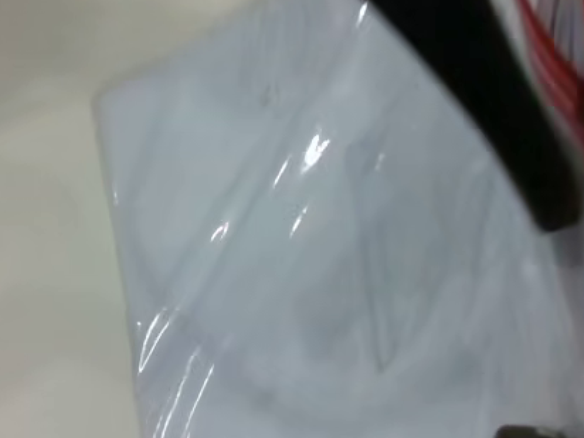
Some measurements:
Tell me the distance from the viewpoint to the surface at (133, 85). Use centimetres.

40.1

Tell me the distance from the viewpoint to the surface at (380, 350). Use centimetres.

30.4

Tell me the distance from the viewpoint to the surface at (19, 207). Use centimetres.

38.8

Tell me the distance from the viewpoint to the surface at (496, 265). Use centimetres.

30.3

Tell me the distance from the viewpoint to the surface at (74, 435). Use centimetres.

32.5

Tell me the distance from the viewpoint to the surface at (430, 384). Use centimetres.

29.3

